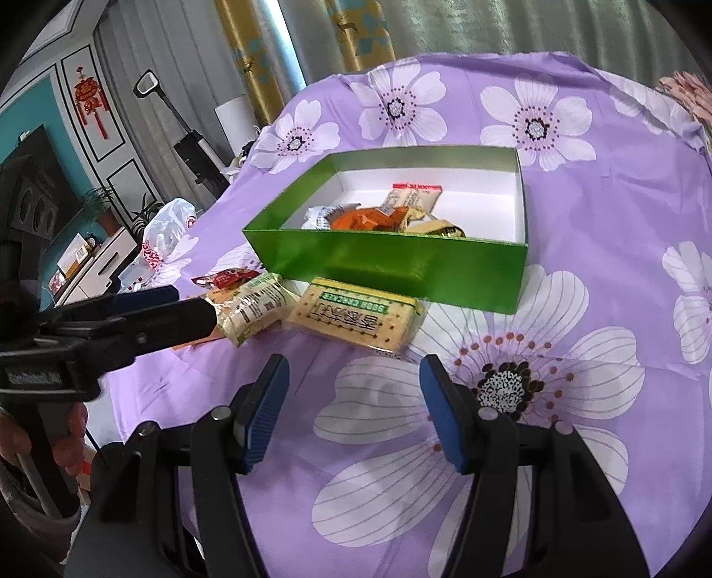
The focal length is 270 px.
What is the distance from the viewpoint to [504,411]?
0.145 meters

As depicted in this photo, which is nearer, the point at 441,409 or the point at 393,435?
the point at 441,409

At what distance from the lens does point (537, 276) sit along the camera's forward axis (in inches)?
8.19

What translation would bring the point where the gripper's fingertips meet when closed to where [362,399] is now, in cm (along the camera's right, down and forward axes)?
(0.2, 4.0, 5.2)

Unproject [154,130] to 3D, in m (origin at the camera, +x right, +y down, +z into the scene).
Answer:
(-1.503, -1.180, 1.332)

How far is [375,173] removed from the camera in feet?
1.221

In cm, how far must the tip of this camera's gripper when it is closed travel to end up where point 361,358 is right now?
7.9

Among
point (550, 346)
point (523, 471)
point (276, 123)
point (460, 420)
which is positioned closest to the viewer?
point (460, 420)

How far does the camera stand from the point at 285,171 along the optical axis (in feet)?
1.873

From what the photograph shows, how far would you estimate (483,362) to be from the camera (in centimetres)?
17.4

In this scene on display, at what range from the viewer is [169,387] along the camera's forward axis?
0.225m

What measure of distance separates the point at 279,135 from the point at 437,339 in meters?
0.706

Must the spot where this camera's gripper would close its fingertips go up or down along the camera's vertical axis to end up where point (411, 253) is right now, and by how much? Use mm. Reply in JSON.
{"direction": "up", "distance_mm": 63}

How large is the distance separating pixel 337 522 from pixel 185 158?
5.049 feet

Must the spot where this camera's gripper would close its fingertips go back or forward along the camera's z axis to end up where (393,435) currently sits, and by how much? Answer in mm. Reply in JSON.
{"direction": "forward", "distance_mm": 28}

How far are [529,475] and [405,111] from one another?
61.9cm

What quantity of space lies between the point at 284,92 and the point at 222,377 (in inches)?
46.13

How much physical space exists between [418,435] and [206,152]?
5.001 ft

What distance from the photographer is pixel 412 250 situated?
19.2cm

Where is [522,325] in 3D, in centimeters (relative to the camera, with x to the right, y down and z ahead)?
(12.7, 2.7, 18.3)

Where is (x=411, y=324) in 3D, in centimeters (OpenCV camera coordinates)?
(4.2, 2.7, 20.9)

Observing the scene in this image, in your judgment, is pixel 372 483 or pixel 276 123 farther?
pixel 276 123

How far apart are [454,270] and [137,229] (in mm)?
2471

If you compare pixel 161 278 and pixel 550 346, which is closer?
pixel 550 346

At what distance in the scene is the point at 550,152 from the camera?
0.350 meters

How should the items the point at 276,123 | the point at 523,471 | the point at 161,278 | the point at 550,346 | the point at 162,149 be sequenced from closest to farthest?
the point at 523,471 → the point at 550,346 → the point at 161,278 → the point at 276,123 → the point at 162,149

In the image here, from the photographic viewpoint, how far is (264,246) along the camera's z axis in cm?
27.4
